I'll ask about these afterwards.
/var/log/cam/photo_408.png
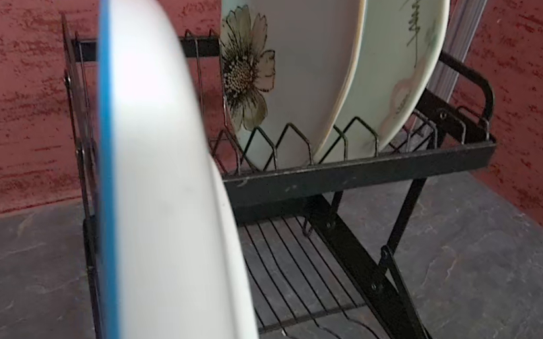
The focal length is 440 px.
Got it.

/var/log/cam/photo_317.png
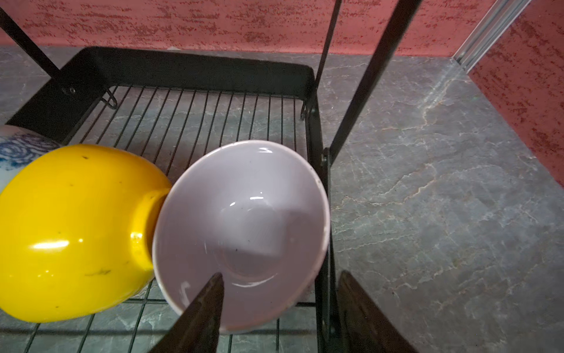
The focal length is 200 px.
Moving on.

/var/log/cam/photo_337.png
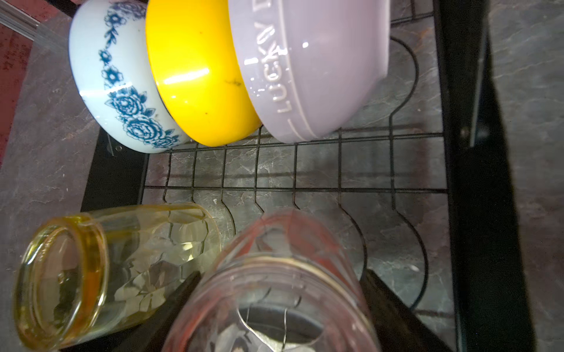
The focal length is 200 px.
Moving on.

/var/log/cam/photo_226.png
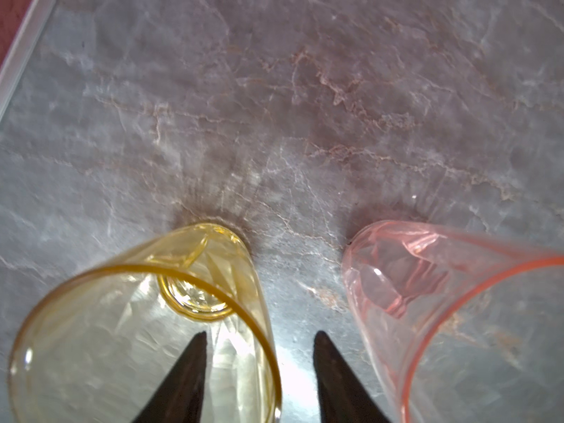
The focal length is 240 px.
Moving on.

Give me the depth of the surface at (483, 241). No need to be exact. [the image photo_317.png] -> approx. 23 centimeters
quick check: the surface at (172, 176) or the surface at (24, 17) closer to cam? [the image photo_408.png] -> the surface at (172, 176)
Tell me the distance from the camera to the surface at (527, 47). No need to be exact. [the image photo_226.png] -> approx. 15 centimeters
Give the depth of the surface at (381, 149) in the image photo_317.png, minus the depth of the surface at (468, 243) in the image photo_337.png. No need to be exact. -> 17 centimeters
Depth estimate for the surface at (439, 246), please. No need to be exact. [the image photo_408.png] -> approx. 61 centimeters
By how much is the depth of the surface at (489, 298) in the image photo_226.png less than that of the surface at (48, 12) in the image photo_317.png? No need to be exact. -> 15 centimeters
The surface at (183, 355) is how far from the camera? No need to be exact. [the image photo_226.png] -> approx. 8 centimeters
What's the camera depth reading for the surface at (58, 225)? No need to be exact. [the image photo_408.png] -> approx. 54 centimeters
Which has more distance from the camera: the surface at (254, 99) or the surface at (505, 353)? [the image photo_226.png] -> the surface at (505, 353)
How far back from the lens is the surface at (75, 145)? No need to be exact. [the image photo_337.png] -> approx. 33 centimeters
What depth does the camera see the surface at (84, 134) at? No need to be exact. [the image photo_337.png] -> approx. 33 centimeters
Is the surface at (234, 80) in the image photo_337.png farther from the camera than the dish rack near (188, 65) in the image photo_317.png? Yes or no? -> no
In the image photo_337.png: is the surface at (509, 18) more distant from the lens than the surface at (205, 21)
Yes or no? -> yes
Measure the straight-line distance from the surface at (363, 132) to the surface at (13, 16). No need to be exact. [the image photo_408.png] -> approx. 39 centimeters
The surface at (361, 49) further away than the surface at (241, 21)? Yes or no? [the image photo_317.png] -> yes
